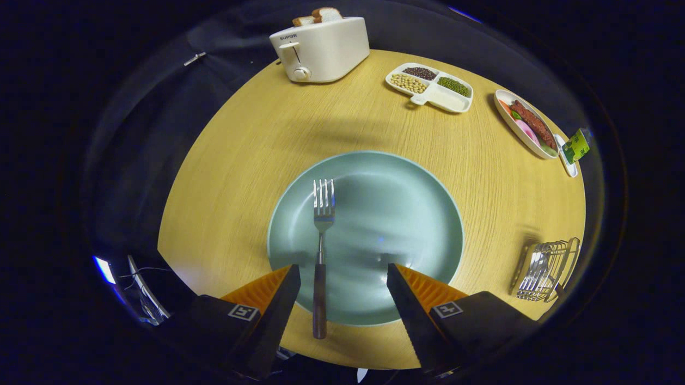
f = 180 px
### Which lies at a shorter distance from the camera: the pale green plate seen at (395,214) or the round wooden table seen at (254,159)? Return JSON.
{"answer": "pale green plate"}

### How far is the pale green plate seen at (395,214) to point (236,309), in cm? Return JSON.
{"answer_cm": 16.9}

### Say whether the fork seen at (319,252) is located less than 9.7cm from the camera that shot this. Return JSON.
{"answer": false}

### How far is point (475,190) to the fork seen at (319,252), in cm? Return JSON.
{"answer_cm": 20.8}

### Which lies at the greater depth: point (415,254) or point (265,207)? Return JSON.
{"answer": "point (265,207)"}

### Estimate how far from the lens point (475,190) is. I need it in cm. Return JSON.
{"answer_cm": 18.2}

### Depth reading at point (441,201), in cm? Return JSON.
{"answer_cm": 16.7}

